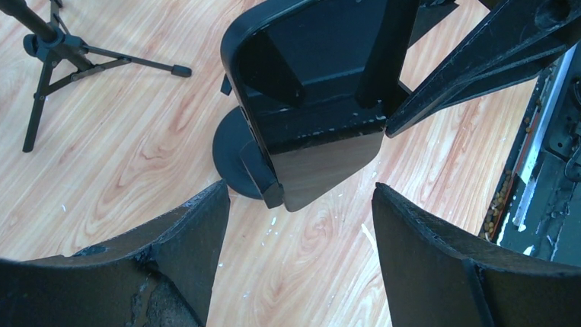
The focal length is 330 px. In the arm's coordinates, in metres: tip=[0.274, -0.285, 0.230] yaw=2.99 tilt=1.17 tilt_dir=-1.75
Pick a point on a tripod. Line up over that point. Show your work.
Tripod: pixel (52, 45)
Where the gripper would land: (296, 200)
Gap right in the picture: about -0.225 m
Gap up in the picture: about 0.151 m
Picture right, in the arm's axes = (cos(yaw), sin(yaw)) = (cos(2.99), sin(2.99)) = (-0.989, 0.151)
Picture up, in the arm's axes = (-sin(yaw), cos(yaw)) = (-0.151, -0.989)
Move = gap right * picture right + gap up * picture up = -0.225 * (-0.989, 0.151) + 0.151 * (-0.151, -0.989) = (0.200, -0.183) m
New position = tip + move = (0.274, -0.285) + (0.200, -0.183) = (0.474, -0.468) m
Length of the move = sqrt(0.200^2 + (-0.183)^2) = 0.271 m
Lined up before the move (within 0.02 m)? 0.271 >= 0.02, so no
